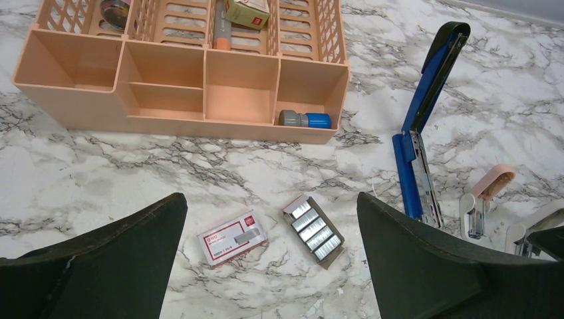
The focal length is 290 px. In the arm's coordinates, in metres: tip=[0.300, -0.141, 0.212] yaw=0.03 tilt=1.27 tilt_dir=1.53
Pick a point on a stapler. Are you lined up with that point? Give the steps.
Stapler: pixel (451, 38)
Where the gripper would land if it went straight down: (241, 242)
Error right in the picture ≈ 0.213 m
Error up in the picture ≈ 0.211 m
Picture right, in the arm's axes = (cos(yaw), sin(yaw)) = (cos(0.03), sin(0.03)) = (1.000, 0.030)
Picture up, in the arm's axes = (-sin(yaw), cos(yaw)) = (-0.030, 1.000)
Move = error right · picture right + error up · picture up = 0.213 · (1.000, 0.030) + 0.211 · (-0.030, 1.000) = (0.207, 0.217) m
New position = tip + move = (0.300, -0.141) + (0.207, 0.217) = (0.507, 0.076) m
Distance to move = √(0.207² + 0.217²) = 0.300 m
Lined up (within 0.02 m)? 0.300 ≥ 0.02, so no
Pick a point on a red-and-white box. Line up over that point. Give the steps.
Red-and-white box: pixel (239, 235)
Where the gripper would land if it went straight down: (241, 242)
Error right in the picture ≈ -0.002 m
Error up in the picture ≈ 0.007 m
Picture right, in the arm's axes = (cos(yaw), sin(yaw)) = (cos(0.03), sin(0.03)) = (1.000, 0.030)
Picture up, in the arm's axes = (-sin(yaw), cos(yaw)) = (-0.030, 1.000)
Move = error right · picture right + error up · picture up = -0.002 · (1.000, 0.030) + 0.007 · (-0.030, 1.000) = (-0.002, 0.007) m
New position = tip + move = (0.300, -0.141) + (-0.002, 0.007) = (0.298, -0.134) m
Distance to move = √((-0.002)² + 0.007²) = 0.007 m
Already lined up (within 0.02 m)? 0.007 < 0.02, so yes
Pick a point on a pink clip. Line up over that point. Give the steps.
Pink clip: pixel (500, 175)
Where the gripper would land if it went straight down: (241, 242)
Error right in the picture ≈ 0.315 m
Error up in the picture ≈ 0.081 m
Picture right, in the arm's axes = (cos(yaw), sin(yaw)) = (cos(0.03), sin(0.03)) = (1.000, 0.030)
Picture up, in the arm's axes = (-sin(yaw), cos(yaw)) = (-0.030, 1.000)
Move = error right · picture right + error up · picture up = 0.315 · (1.000, 0.030) + 0.081 · (-0.030, 1.000) = (0.313, 0.090) m
New position = tip + move = (0.300, -0.141) + (0.313, 0.090) = (0.613, -0.051) m
Distance to move = √(0.313² + 0.090²) = 0.326 m
Already lined up (within 0.02 m)? 0.326 ≥ 0.02, so no
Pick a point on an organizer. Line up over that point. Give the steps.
Organizer: pixel (136, 84)
Where the gripper would land if it went straight down: (241, 242)
Error right in the picture ≈ -0.123 m
Error up in the picture ≈ 0.155 m
Picture right, in the arm's axes = (cos(yaw), sin(yaw)) = (cos(0.03), sin(0.03)) = (1.000, 0.030)
Picture up, in the arm's axes = (-sin(yaw), cos(yaw)) = (-0.030, 1.000)
Move = error right · picture right + error up · picture up = -0.123 · (1.000, 0.030) + 0.155 · (-0.030, 1.000) = (-0.128, 0.151) m
New position = tip + move = (0.300, -0.141) + (-0.128, 0.151) = (0.172, 0.010) m
Distance to move = √((-0.128)² + 0.151²) = 0.198 m
Already lined up (within 0.02 m)? 0.198 ≥ 0.02, so no
